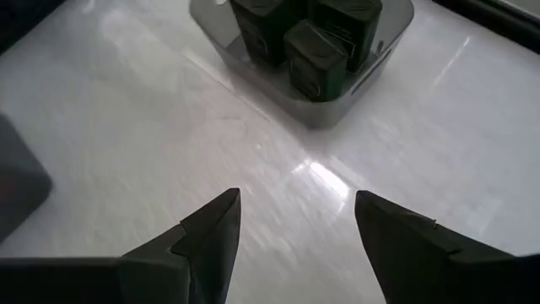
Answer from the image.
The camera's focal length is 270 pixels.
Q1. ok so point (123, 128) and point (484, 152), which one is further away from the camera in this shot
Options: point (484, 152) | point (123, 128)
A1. point (123, 128)

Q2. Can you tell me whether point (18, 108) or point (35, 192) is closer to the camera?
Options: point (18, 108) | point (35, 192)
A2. point (35, 192)

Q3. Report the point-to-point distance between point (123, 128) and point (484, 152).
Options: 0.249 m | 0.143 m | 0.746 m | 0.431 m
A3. 0.431 m

